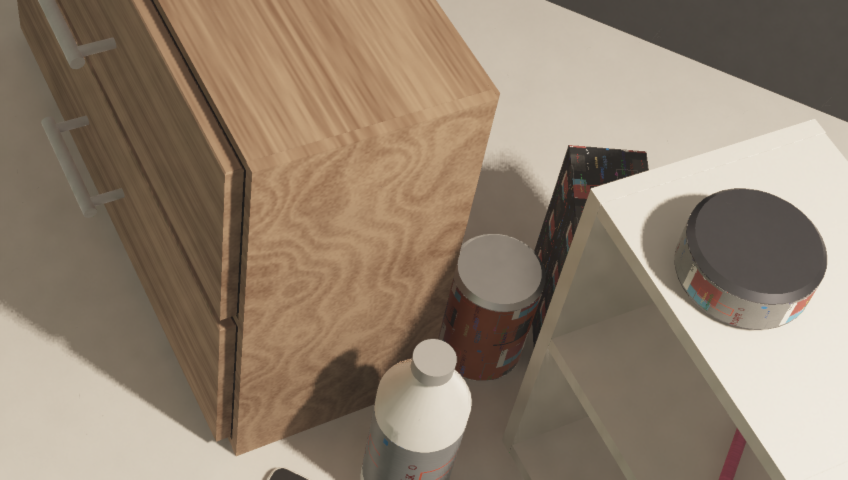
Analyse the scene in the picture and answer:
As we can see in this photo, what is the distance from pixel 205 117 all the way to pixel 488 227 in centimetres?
45.2

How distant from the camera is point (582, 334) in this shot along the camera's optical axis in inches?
40.05

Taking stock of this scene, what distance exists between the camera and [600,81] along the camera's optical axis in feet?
4.612

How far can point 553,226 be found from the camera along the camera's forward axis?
116.0cm

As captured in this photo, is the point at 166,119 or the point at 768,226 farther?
the point at 166,119

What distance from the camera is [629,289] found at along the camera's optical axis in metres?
1.006

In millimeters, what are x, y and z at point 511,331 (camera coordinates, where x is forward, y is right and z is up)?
(1122, 68, -71)

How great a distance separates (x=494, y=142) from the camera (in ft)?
4.395

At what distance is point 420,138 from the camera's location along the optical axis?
35.11 inches

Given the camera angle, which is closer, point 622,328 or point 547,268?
point 622,328

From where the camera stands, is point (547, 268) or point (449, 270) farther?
point (547, 268)

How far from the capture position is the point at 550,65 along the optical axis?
141.0cm

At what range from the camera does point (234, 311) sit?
970 millimetres

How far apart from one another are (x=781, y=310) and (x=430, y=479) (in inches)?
12.92

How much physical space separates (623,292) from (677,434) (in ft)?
0.344

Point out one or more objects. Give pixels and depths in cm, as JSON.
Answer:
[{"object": "bottle", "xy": [418, 417], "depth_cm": 99.2}]

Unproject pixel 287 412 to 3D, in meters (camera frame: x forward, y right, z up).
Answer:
(1.093, -0.104, -0.131)

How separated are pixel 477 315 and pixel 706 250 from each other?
11.92 inches
